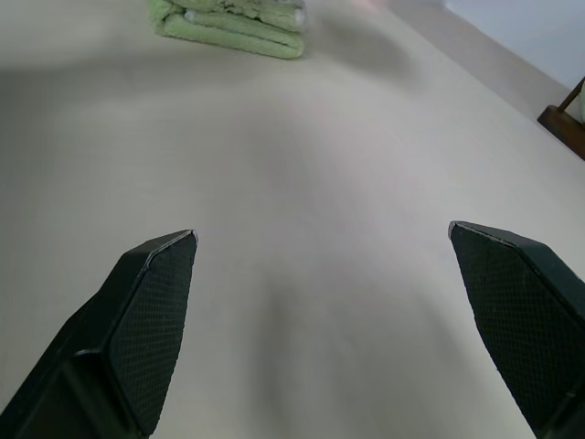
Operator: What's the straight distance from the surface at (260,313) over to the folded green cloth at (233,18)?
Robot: 313 mm.
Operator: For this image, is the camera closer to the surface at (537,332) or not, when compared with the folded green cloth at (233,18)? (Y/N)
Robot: Y.
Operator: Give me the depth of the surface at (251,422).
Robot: 141 mm.
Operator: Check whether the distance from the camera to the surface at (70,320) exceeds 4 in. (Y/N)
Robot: N.
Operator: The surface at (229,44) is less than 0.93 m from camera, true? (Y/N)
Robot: Y.
